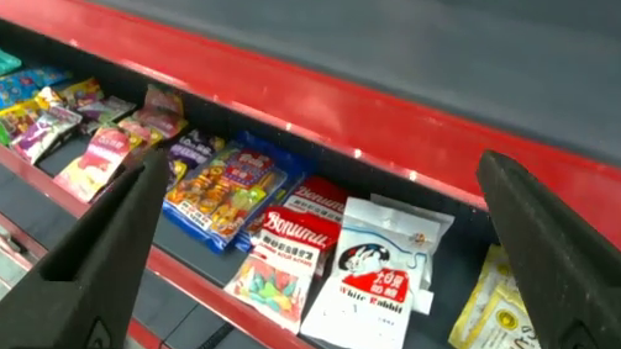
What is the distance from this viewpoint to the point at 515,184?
0.372 feet

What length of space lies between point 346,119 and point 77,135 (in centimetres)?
82.7

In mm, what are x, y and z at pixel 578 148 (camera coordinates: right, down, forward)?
(125, -12, 196)

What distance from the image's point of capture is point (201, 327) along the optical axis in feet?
3.22

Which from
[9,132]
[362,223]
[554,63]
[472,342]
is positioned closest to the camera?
[554,63]

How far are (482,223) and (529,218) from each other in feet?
1.97

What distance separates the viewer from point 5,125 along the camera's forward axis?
2.837ft

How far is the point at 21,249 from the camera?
1.23m

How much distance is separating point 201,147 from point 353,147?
2.027 feet

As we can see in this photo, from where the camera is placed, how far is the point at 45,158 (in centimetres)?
82.1

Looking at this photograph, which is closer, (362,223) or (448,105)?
(448,105)

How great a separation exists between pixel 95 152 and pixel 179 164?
174 mm

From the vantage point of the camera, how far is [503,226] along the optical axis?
11.7cm

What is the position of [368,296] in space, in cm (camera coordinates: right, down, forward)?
(7.9, 16.8, 56.1)

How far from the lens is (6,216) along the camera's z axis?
122.6 cm

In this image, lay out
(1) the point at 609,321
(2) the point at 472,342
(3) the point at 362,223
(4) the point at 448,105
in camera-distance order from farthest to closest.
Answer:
1. (3) the point at 362,223
2. (2) the point at 472,342
3. (4) the point at 448,105
4. (1) the point at 609,321

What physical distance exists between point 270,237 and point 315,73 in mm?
418

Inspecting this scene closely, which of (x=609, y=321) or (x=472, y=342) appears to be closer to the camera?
(x=609, y=321)

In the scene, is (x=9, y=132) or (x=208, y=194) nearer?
(x=208, y=194)

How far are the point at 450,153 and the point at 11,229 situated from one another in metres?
1.43

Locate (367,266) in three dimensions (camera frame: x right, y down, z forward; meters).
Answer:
(0.081, 0.132, 0.582)

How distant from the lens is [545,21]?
0.31 meters

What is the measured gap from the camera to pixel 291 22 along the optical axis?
307 mm
